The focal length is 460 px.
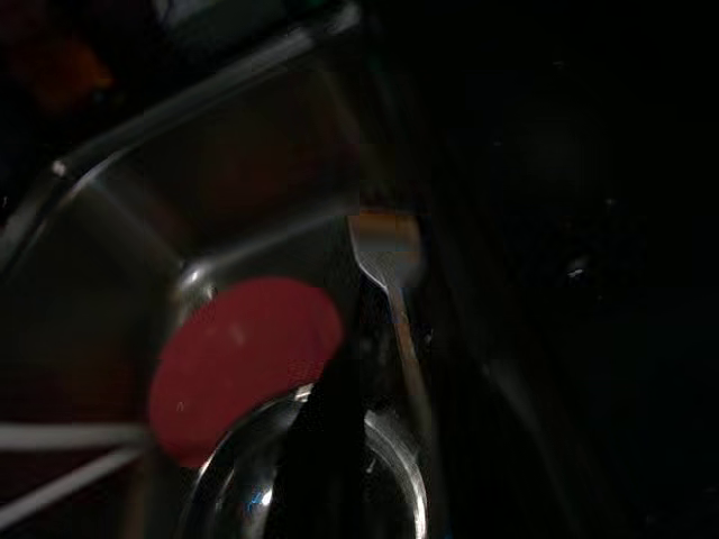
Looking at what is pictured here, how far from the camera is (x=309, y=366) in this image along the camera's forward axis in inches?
16.08

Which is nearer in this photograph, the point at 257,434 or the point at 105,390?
the point at 257,434

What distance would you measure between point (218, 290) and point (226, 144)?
168 mm

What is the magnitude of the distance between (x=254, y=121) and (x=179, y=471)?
340mm

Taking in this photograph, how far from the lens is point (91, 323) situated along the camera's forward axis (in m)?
0.446

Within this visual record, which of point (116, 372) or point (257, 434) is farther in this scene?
point (116, 372)

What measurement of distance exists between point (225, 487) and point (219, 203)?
0.315 m

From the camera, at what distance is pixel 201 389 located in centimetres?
44.3

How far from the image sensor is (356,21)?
389 mm

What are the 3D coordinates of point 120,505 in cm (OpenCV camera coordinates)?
(-20.7, 20.6, 38.6)

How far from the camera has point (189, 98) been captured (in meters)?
0.425

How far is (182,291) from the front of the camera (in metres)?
0.552

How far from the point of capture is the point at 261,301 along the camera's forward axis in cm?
47.6

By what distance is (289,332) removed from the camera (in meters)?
0.441

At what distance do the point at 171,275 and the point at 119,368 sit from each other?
0.134 m

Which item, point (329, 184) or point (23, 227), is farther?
point (329, 184)

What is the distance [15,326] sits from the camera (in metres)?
0.380

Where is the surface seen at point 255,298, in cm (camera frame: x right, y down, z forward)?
(-11.3, 3.4, 48.0)

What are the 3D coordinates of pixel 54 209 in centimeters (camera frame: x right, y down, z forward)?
(-30.0, -5.4, 44.2)

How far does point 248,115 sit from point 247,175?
7.3cm

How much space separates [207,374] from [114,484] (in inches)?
4.65
